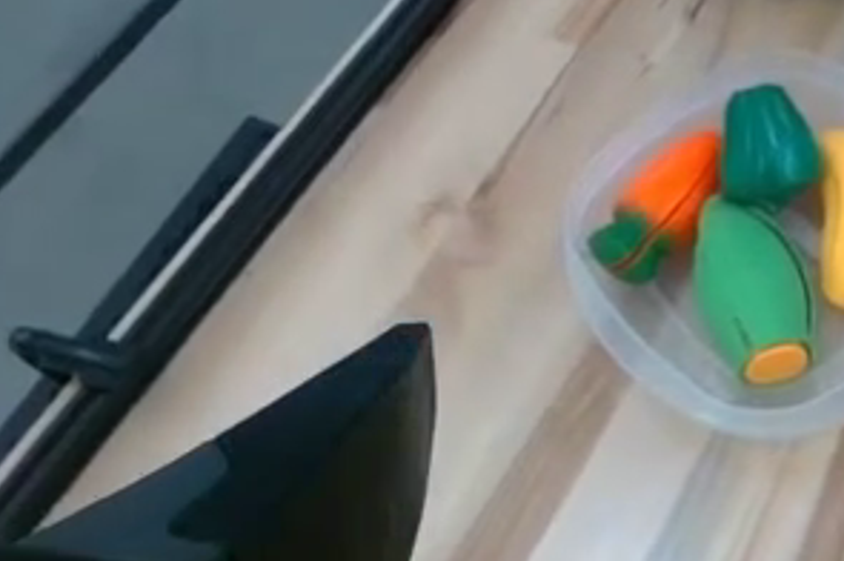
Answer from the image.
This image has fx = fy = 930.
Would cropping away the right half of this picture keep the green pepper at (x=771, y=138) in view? No.
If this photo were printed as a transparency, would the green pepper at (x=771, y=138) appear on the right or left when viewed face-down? Left.
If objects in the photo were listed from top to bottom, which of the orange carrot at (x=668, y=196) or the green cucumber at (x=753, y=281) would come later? The green cucumber.
